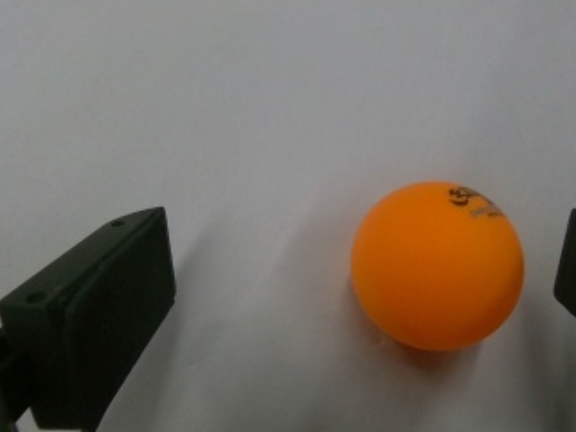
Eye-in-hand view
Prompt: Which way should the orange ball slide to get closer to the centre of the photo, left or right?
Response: left

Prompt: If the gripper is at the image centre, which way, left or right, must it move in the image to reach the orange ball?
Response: right

